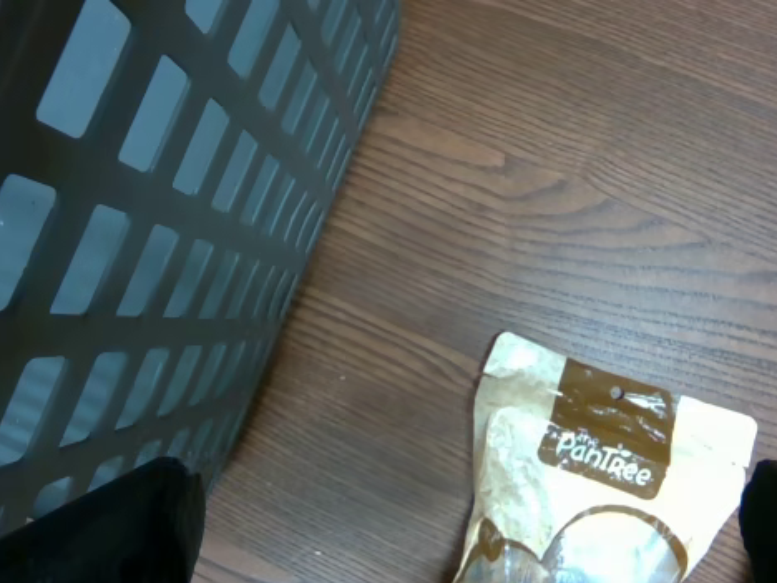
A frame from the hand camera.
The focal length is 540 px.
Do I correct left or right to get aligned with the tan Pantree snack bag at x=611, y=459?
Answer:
right
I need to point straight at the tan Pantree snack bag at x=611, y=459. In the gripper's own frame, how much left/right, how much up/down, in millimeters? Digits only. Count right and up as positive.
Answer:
88, -139
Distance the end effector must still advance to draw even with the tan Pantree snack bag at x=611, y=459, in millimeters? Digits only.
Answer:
159
